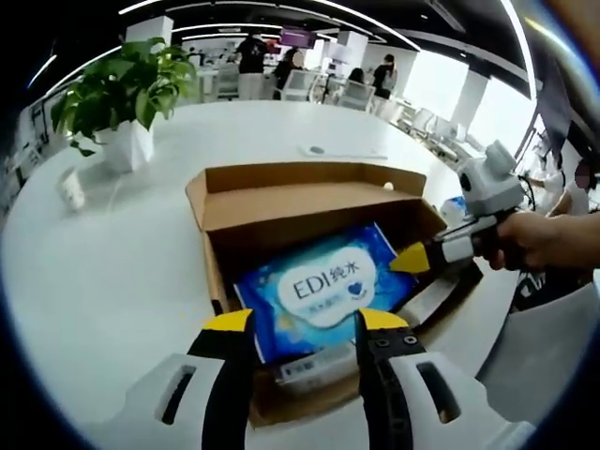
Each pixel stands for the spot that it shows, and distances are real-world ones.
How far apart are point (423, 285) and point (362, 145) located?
0.52 meters

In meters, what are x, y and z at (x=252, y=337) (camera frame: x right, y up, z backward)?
(-0.029, -0.061, -0.091)

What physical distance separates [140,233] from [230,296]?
187mm

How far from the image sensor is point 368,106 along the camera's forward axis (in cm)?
269.9

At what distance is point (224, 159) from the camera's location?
1.279 feet

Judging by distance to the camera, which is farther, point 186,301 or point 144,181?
point 144,181

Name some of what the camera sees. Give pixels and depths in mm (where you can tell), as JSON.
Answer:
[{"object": "blue soft plastic wipes pack", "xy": [319, 291], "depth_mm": 187}, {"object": "brown corrugated cardboard shoe box", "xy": [309, 192]}, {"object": "white round table", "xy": [112, 262]}, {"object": "white plant pot", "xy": [125, 148]}, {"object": "small white plastic bottle", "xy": [309, 367], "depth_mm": 136}]

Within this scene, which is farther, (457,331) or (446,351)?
(457,331)

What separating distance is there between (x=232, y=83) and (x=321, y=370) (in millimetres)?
3179

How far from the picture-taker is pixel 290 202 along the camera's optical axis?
0.23m

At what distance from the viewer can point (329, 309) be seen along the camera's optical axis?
177 millimetres

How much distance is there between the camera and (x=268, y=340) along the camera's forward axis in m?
0.15

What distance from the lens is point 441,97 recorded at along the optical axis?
11.103ft

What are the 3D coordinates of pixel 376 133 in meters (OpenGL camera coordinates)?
(0.297, 0.385, -0.744)

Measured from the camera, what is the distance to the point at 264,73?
2.12m

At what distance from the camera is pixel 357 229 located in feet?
0.77

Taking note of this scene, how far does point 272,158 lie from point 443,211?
0.43m

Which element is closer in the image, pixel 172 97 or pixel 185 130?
pixel 172 97
